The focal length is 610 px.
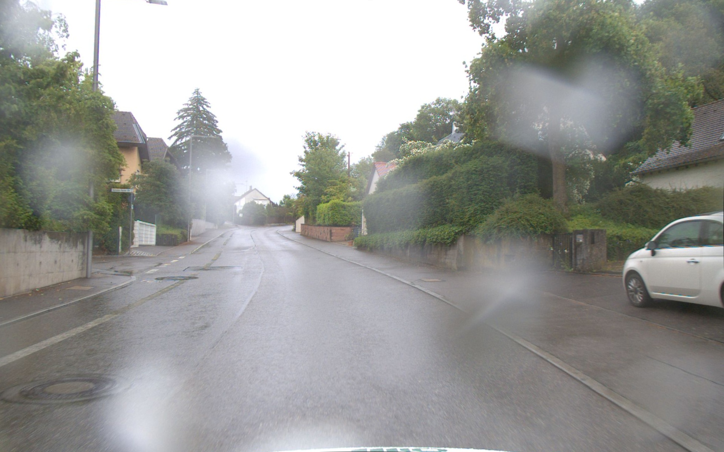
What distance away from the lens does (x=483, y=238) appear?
19.3 metres

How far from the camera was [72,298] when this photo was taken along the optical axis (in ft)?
44.0

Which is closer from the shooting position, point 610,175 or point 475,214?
point 475,214

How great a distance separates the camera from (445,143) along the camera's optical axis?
32.4 metres

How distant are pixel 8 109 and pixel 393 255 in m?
20.1

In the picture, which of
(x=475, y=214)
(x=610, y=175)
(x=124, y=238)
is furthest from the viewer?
(x=610, y=175)

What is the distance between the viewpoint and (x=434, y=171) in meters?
28.3

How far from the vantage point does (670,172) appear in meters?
30.9

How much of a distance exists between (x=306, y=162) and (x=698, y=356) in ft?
204

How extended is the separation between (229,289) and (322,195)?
49724 mm

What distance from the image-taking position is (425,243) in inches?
969

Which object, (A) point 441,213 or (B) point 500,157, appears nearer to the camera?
(B) point 500,157

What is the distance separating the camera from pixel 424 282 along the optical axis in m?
15.4

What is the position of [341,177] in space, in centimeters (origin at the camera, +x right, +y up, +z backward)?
(-288, 457, -6498)

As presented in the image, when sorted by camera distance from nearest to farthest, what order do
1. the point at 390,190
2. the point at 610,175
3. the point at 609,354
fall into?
the point at 609,354 < the point at 390,190 < the point at 610,175

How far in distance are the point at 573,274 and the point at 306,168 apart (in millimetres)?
50431

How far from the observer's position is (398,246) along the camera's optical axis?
29.1m

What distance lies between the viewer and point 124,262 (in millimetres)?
26219

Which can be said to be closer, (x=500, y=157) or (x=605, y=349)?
(x=605, y=349)

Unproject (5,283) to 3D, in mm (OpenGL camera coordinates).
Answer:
(-7556, -1217, -12704)

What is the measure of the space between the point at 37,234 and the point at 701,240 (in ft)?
45.0

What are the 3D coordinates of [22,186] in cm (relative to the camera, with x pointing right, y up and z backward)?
(-714, 71, -1259)

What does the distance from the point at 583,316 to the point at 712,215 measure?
2342mm
